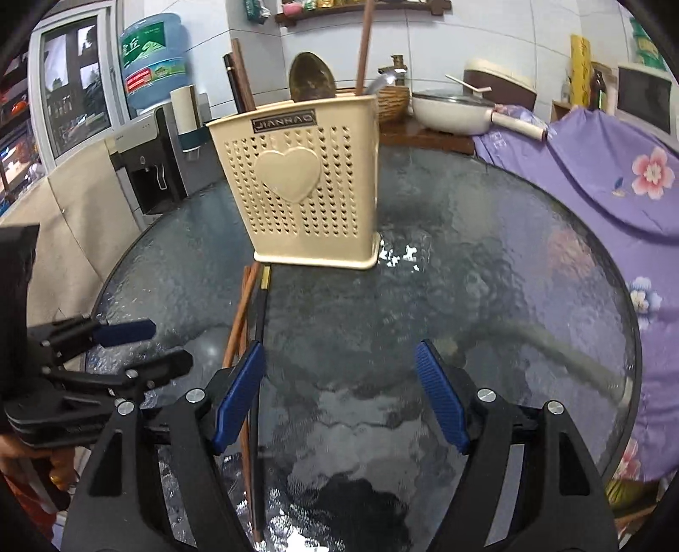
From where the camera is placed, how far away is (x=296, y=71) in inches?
6.07

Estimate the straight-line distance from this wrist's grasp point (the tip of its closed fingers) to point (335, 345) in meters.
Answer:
0.066

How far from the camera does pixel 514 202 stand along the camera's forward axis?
33.9 cm

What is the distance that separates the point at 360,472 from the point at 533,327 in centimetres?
18.0

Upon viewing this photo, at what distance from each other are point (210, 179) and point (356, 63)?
823mm

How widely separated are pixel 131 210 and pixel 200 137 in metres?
0.488

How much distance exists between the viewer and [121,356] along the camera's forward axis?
19.0 centimetres

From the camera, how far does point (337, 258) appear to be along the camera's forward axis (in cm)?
25.3

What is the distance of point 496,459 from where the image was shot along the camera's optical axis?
43 millimetres

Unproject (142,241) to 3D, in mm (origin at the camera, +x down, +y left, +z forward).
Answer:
(-58, 354, 369)

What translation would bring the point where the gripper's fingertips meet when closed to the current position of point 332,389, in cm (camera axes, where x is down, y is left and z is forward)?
(4.2, 0.5, 3.6)

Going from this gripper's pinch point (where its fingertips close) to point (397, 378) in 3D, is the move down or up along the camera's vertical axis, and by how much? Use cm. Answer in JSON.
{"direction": "down", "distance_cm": 3.5}

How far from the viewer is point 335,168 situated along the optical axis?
0.187 meters

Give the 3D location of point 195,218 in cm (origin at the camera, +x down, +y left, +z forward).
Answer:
(-9.4, 24.7, 39.4)

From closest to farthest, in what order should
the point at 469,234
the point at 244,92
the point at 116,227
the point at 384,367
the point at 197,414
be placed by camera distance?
the point at 197,414, the point at 384,367, the point at 244,92, the point at 469,234, the point at 116,227

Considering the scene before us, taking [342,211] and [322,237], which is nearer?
[342,211]

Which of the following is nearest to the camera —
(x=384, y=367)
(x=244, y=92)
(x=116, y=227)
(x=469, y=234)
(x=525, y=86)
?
(x=384, y=367)

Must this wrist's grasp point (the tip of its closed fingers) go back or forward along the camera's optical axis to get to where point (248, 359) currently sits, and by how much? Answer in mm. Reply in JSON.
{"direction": "back", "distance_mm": 37}

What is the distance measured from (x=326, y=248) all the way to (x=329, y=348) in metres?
0.098

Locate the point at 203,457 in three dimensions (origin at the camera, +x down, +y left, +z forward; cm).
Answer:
(4.5, 3.3, 4.6)

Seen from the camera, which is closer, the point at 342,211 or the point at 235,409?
the point at 235,409

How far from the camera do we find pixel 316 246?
0.248 metres

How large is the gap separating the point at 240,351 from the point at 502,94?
104.9 centimetres

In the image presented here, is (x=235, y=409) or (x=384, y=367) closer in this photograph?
(x=235, y=409)

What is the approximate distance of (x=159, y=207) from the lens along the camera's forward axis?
0.877 m

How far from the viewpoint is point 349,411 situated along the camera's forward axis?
0.500 ft

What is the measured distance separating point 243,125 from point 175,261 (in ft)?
0.716
